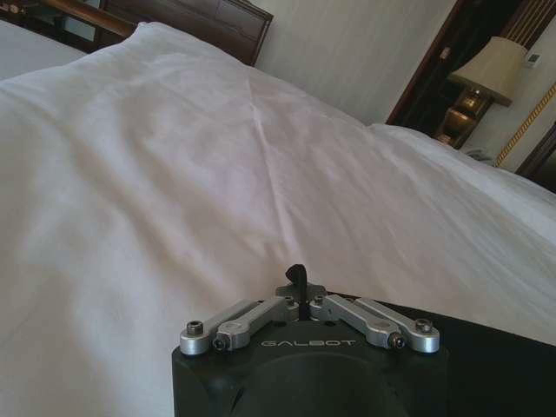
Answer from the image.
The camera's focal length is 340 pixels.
<question>What depth does the camera see point 208,216 at?</question>
<answer>About 27 cm</answer>
<question>What depth does the camera see point 430,228 at?</question>
<answer>About 52 cm</answer>
<question>What depth does the camera see point 364,238 at?</question>
<answer>About 38 cm</answer>
<question>What depth does the camera see point 451,274 at?</question>
<answer>About 42 cm</answer>
<question>What depth does the camera see point 115,372 at?</question>
<answer>About 14 cm</answer>
<question>What depth does the camera see point 13,255 at?</question>
<answer>About 17 cm</answer>
